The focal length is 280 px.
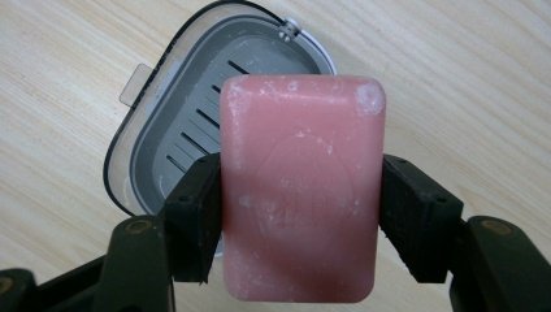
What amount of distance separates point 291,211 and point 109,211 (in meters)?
0.17

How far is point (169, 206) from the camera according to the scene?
69 mm

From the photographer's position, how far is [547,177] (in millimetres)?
188

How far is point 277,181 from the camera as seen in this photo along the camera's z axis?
0.08 m

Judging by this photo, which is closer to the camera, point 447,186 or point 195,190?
point 195,190

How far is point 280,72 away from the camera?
158mm

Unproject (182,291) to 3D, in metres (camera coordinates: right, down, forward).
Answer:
(-0.068, 0.101, 0.207)

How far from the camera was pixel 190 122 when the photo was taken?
165 mm

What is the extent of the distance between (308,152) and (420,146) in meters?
0.14

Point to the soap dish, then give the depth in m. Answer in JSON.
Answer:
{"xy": [189, 124], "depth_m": 0.165}

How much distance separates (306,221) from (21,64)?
0.22 metres

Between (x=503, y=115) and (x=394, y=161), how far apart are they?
0.15m

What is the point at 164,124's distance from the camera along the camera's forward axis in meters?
0.16

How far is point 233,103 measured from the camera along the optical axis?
0.08 m

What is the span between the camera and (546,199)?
0.19 metres

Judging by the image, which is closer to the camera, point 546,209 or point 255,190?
point 255,190

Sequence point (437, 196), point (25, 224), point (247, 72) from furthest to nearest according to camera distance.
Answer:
point (25, 224), point (247, 72), point (437, 196)

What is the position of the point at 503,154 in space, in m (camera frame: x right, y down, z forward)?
(0.153, -0.001, 0.187)
